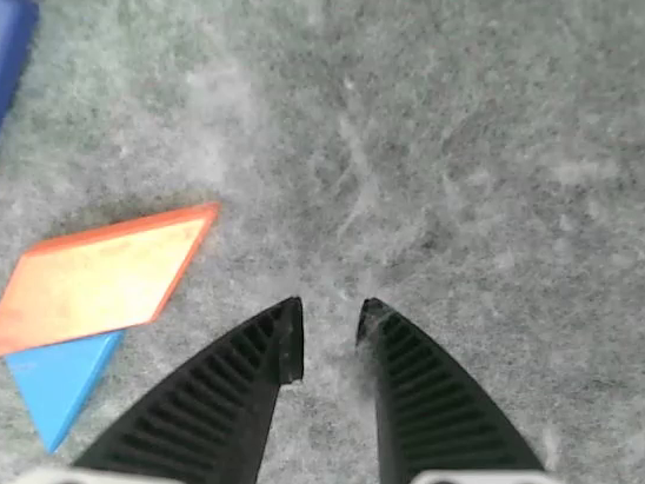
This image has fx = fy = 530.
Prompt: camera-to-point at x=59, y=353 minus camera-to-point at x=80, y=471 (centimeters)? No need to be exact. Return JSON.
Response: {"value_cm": 6}

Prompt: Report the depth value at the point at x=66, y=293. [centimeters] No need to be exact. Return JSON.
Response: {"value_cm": 13}

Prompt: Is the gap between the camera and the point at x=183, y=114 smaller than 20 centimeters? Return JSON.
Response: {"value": true}

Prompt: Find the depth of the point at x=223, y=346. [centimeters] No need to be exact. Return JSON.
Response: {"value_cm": 11}

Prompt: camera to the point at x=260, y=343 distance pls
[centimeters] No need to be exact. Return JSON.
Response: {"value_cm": 12}

